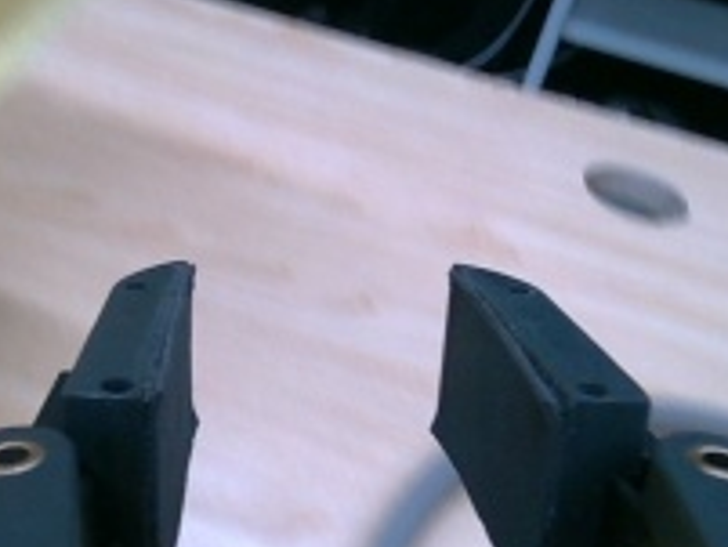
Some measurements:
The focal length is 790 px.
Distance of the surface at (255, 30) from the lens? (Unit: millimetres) 474
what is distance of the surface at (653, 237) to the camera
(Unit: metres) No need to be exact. 0.37
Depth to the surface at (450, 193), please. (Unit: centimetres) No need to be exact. 37
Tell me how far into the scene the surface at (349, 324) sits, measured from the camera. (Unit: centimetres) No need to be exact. 28
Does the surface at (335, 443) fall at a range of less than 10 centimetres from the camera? no
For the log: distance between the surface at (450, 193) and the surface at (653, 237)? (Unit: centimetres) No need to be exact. 9
